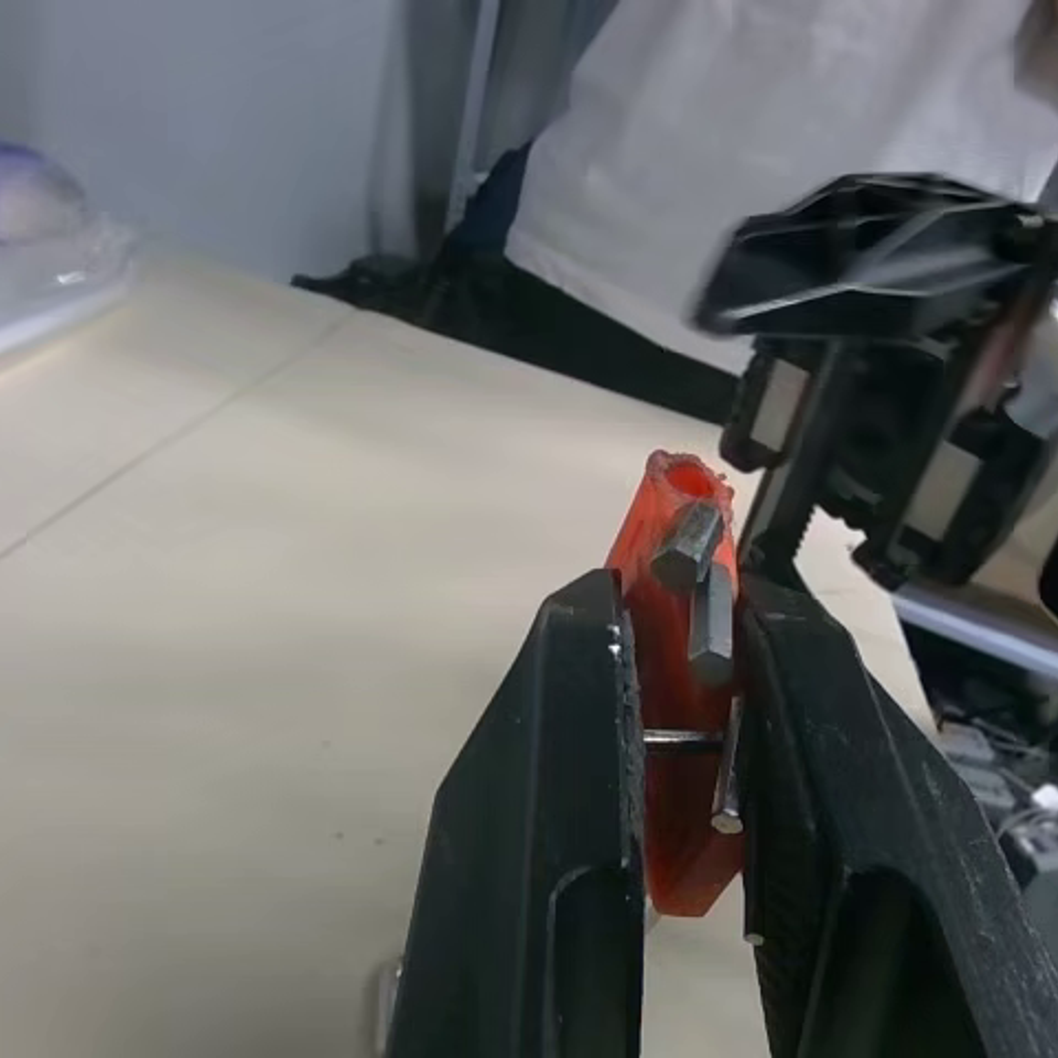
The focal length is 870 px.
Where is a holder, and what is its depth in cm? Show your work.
Position in the image: (679, 664)
Opposite edges: (665, 452), (692, 914)
Span in the image = √((692 - 665)² + (914 - 452)²) = 463 px
Real span ≈ 5.0 cm
Depth = focal length × real span / span in the image = 870 × 5.0 / 463 = 9.4 cm
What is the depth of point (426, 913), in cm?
6.0
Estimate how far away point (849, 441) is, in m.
0.174
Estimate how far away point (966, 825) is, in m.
0.063
